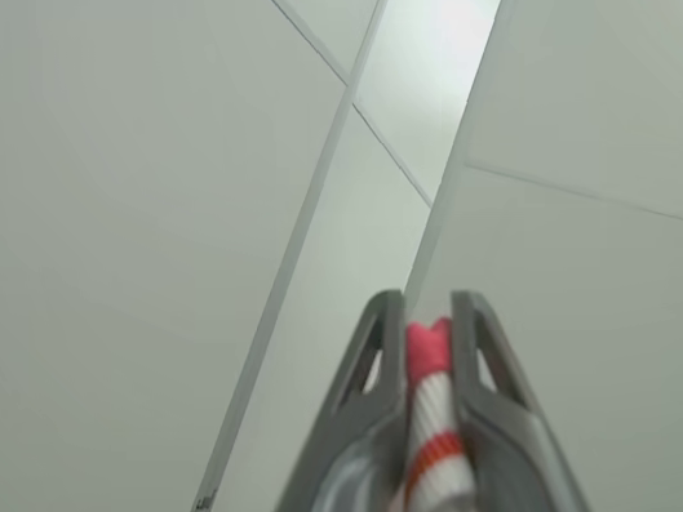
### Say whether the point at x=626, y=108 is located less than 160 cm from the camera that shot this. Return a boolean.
true

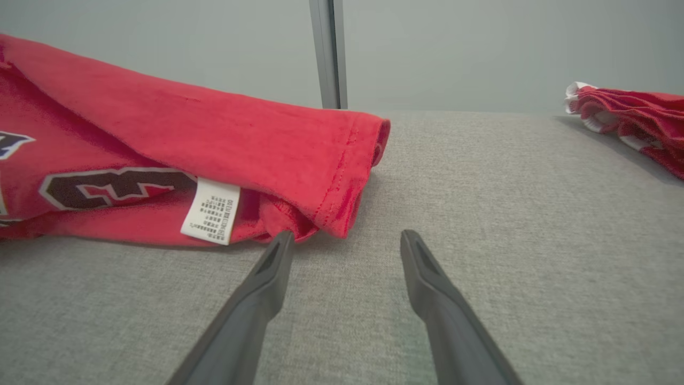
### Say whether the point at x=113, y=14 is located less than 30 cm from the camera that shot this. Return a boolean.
false

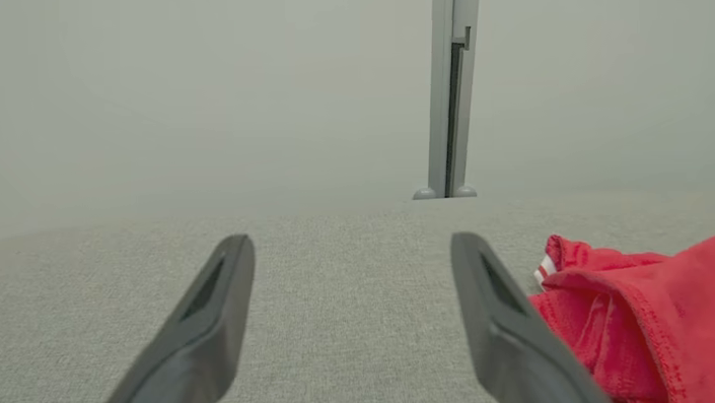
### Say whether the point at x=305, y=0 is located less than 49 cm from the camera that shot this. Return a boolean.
false

